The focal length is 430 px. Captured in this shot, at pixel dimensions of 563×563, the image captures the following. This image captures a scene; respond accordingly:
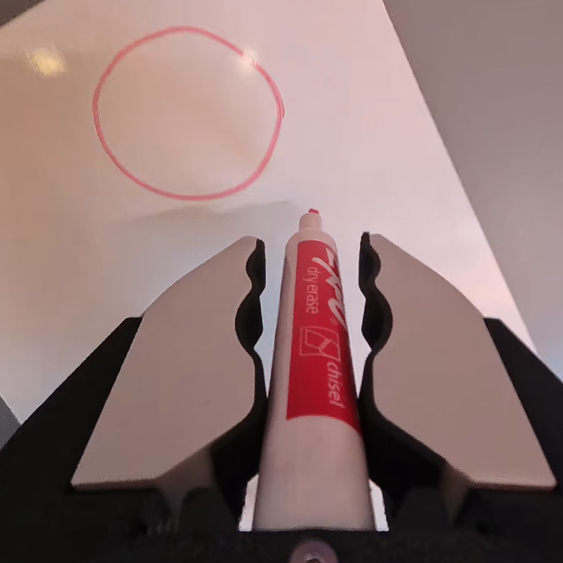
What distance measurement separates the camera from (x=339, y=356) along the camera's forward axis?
85 mm

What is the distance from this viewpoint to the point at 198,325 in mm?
93

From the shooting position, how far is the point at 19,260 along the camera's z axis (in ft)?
0.647

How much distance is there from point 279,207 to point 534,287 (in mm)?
116

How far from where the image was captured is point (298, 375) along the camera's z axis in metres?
0.079

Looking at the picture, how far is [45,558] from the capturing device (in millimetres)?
58

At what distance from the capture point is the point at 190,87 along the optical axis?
0.566ft

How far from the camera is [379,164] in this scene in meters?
0.172

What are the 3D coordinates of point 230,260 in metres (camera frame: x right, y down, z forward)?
(-0.012, -0.006, 0.115)

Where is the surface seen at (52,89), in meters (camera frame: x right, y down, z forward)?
(-0.091, -0.078, 0.178)

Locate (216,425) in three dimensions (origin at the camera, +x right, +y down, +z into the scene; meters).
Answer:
(-0.010, 0.024, 0.072)

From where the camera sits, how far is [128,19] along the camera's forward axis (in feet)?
0.555

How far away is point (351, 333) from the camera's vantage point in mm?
188
